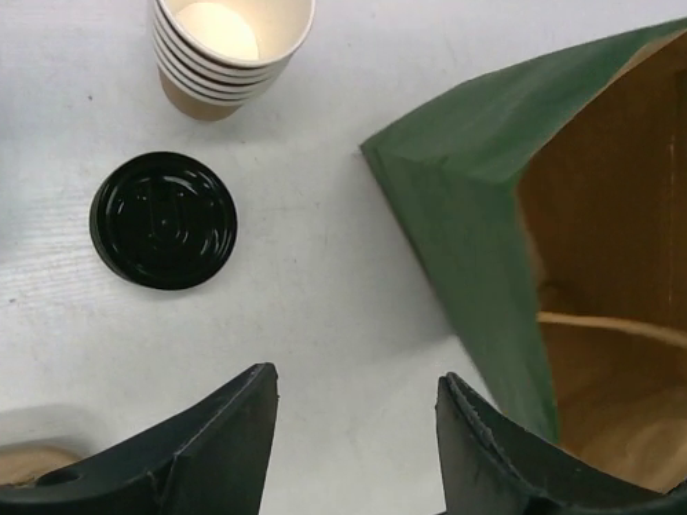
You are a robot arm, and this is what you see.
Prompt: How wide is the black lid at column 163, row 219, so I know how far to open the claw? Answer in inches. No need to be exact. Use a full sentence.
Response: To grasp the black lid at column 163, row 219, the gripper must open about 4 in.

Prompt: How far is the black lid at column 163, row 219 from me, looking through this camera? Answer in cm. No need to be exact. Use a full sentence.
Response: Seen from the camera, the black lid at column 163, row 219 lies at a depth of 36 cm.

